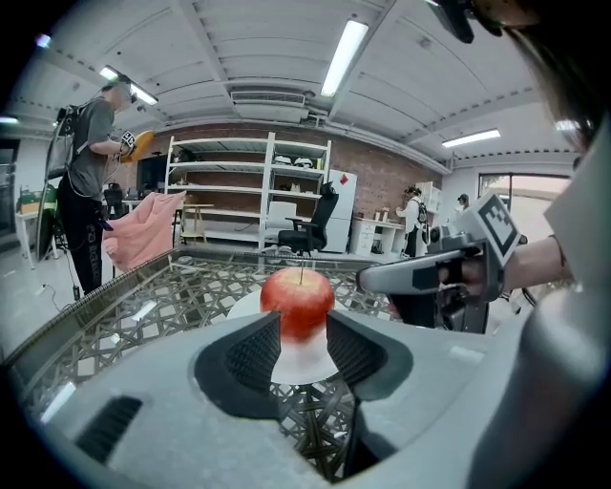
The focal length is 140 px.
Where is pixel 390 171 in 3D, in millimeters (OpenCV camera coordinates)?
(2193, -1787, 3185)

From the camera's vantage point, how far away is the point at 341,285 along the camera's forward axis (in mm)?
314

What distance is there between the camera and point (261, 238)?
7.801 ft

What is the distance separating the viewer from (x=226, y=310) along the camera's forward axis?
0.629 feet

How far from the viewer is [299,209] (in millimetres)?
3044

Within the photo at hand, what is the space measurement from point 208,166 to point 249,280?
3031mm

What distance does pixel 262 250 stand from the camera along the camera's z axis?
231.2 cm

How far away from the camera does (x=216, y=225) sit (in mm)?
2990

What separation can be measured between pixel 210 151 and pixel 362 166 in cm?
350.6

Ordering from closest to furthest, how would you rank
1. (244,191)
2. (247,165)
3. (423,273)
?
(423,273) → (247,165) → (244,191)

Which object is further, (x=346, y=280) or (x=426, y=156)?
(x=426, y=156)

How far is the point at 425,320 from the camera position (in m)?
0.12

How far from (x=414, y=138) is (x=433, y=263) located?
412.3cm

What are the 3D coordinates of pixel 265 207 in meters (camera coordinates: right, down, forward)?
(-0.657, -0.554, 2.324)

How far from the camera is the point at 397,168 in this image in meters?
3.19

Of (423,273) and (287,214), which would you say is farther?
(287,214)

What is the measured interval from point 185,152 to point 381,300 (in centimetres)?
353.9
